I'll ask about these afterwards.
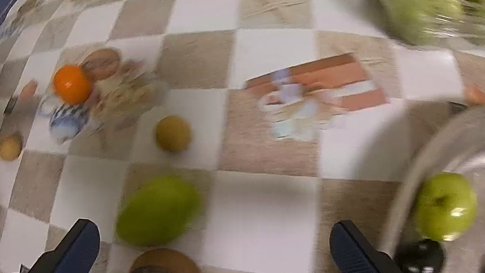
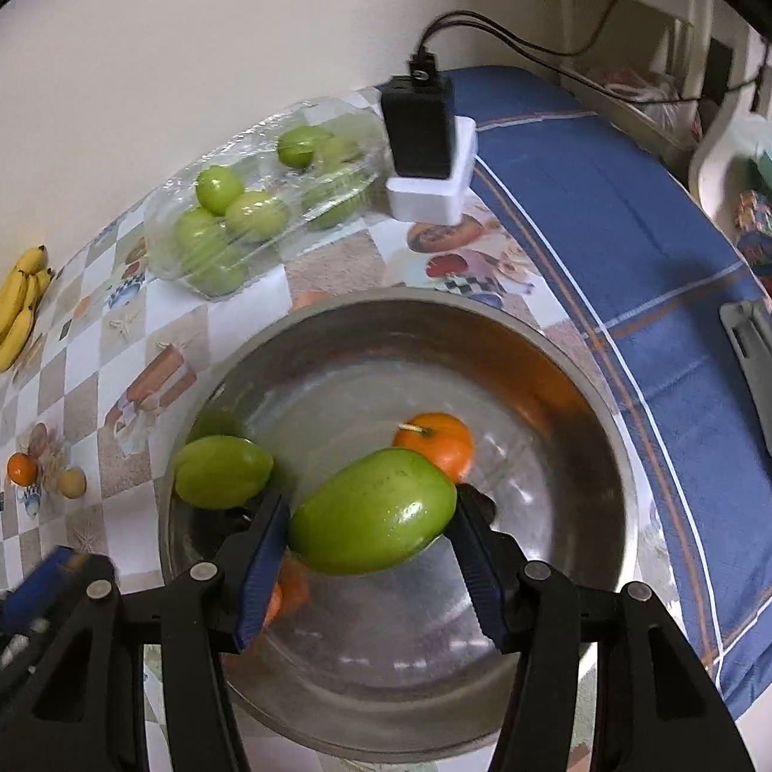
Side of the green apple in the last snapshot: left.
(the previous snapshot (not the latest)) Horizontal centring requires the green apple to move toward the left.
